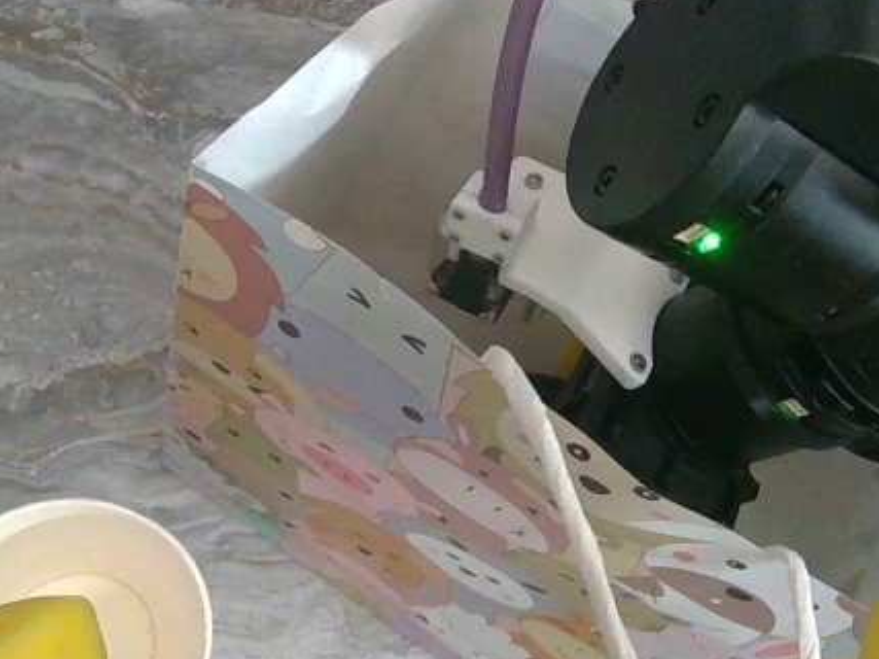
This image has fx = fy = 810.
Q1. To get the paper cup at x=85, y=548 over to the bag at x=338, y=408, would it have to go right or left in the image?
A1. right

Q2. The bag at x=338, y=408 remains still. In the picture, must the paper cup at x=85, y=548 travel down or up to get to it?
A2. up

